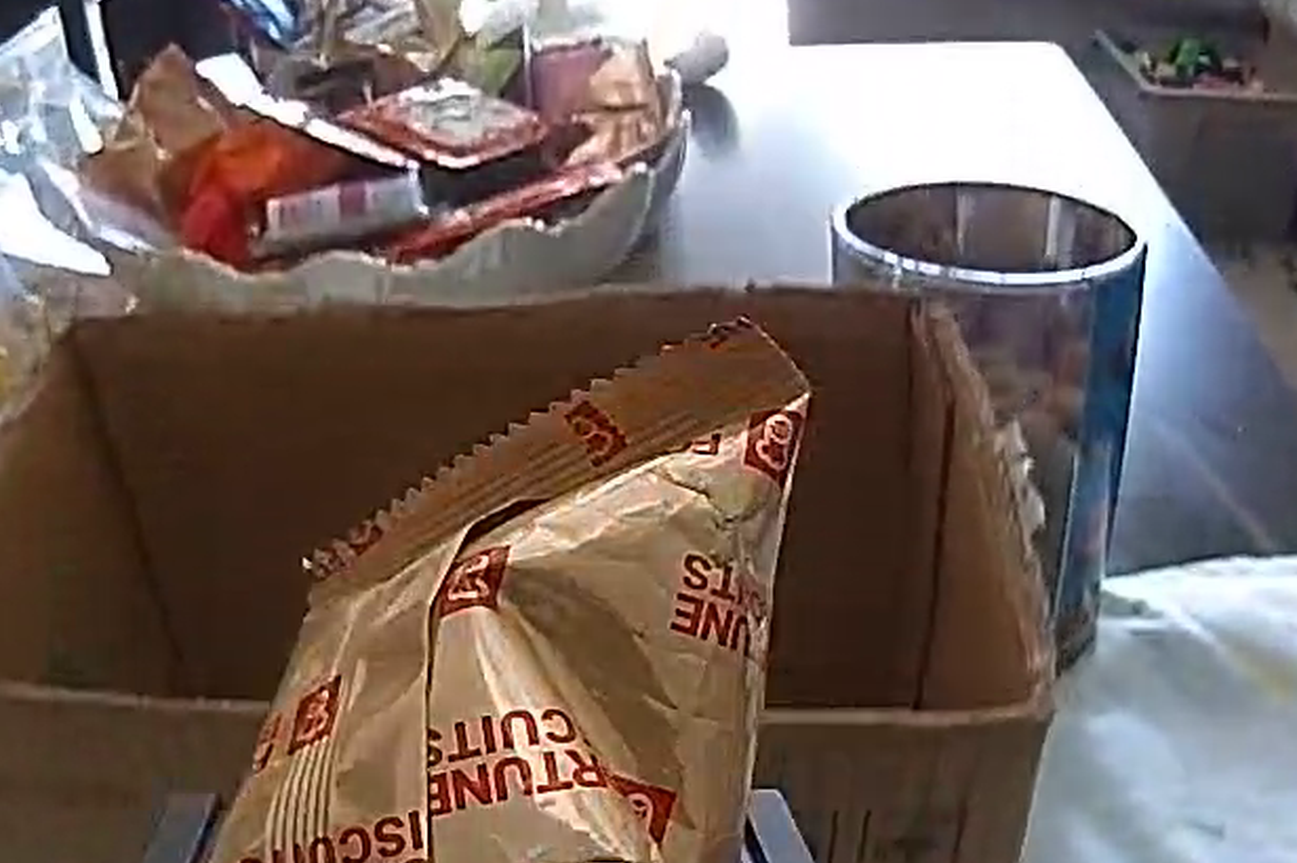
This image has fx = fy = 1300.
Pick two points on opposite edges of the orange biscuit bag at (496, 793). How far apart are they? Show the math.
True size ≈ 3.9 cm
Endpoints: (238, 795), (743, 792)
Size in pixels = sqrt((743 - 238)^2 + (795 - 792)^2) = 505 px
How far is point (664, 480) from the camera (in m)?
0.104
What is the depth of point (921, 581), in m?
0.315
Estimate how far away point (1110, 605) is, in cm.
41.0
